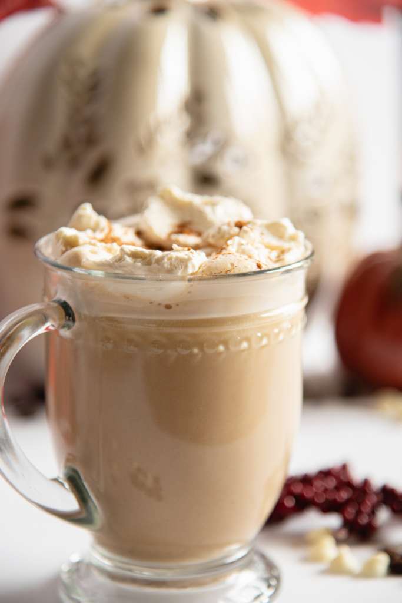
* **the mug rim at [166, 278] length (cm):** 8.2
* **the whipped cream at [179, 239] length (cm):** 8.3
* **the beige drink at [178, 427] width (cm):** 8.2
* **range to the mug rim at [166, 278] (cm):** 40.5
